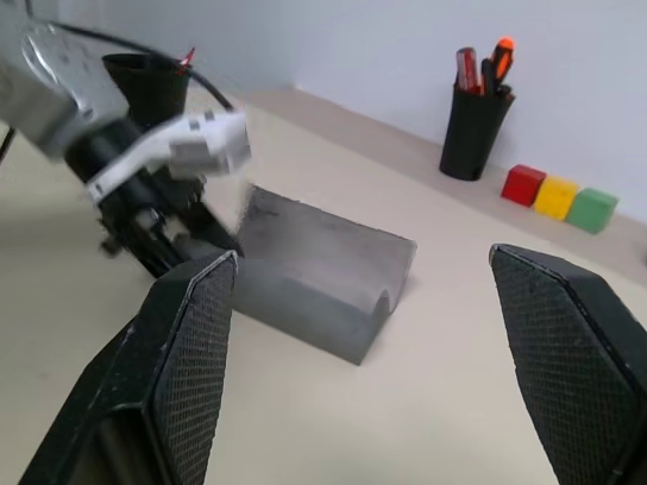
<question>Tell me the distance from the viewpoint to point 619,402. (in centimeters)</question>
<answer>Roughly 6.1 centimeters from the viewpoint.</answer>
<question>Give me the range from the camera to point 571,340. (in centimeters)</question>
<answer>Approximately 7.1 centimeters.</answer>
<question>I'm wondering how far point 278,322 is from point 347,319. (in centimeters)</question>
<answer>Looks like 4.7 centimeters.</answer>
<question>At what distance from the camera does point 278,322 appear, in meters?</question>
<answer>Approximately 0.307 meters.</answer>
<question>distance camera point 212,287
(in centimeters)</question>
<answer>Point 212,287 sits about 8.5 centimeters away.</answer>
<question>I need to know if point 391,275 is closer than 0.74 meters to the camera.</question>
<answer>Yep.</answer>
